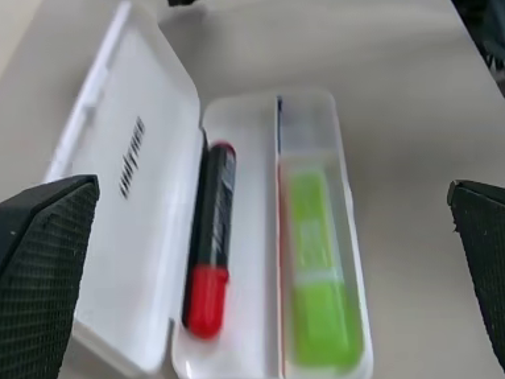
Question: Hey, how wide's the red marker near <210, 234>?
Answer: 1.7 centimetres

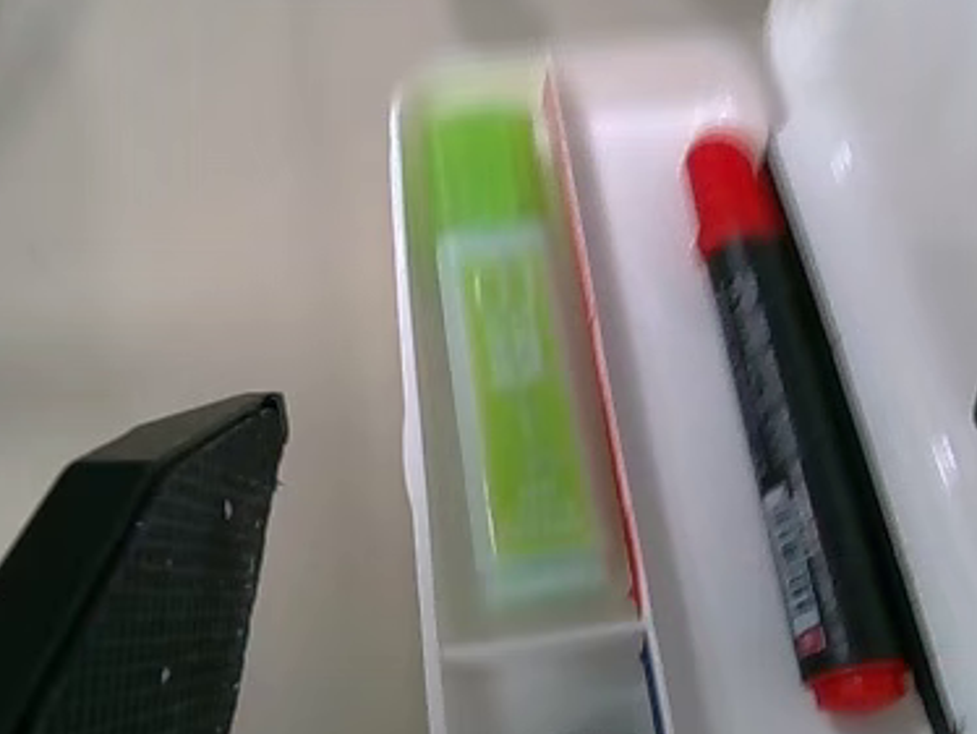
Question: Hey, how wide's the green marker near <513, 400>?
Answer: 2.1 centimetres

